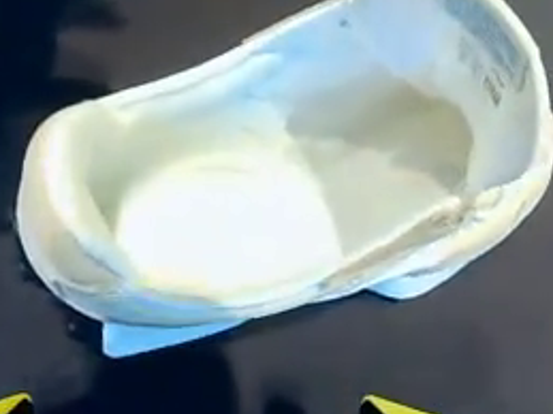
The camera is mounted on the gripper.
Question: Please tell me whether the spot at pixel (302, 37) or the spot at pixel (500, 368) is farther from the camera.
Answer: spot at pixel (500, 368)

Question: Which lies at the greater depth: the spot at pixel (186, 348) or the spot at pixel (425, 39)?
Answer: spot at pixel (186, 348)

Question: am i right that the spot at pixel (425, 329) is further from camera than the spot at pixel (195, 393)
Answer yes or no.
Answer: yes

Question: So how far away from us is the spot at pixel (404, 391) in this picture (centimeters)?
Answer: 22.4

